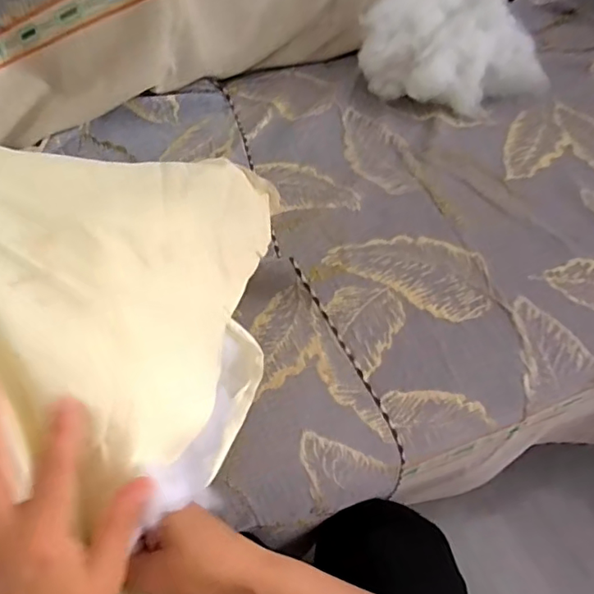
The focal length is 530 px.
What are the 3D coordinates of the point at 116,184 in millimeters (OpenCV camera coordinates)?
(-147, -90, 429)

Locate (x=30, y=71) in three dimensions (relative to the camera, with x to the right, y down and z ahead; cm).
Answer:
(-35.8, -30.0, 71.2)

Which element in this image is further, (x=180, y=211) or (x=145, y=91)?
(x=145, y=91)

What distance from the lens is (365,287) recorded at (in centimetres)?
60.4

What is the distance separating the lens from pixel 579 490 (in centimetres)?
98.3

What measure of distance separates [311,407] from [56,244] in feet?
0.900

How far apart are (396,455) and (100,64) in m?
0.618

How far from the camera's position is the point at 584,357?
580 millimetres

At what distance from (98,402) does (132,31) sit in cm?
57.0

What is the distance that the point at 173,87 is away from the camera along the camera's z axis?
767mm

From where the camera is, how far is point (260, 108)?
2.624 ft

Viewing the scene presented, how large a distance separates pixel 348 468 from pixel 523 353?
0.214m

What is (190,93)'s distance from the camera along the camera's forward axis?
31.23 inches

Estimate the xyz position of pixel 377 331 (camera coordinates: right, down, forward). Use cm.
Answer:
(8.1, 3.8, 56.9)

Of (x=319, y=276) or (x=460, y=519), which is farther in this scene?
(x=460, y=519)

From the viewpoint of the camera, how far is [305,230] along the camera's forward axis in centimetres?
65.5

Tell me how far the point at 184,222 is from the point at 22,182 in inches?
5.04

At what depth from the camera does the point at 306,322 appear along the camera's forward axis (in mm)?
563

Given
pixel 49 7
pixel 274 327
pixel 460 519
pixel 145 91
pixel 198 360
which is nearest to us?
pixel 198 360

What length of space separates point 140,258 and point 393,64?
1.694ft

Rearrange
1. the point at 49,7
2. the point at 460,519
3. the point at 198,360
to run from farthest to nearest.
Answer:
the point at 460,519
the point at 49,7
the point at 198,360

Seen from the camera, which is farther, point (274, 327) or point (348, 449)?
point (274, 327)

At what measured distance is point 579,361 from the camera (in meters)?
0.580
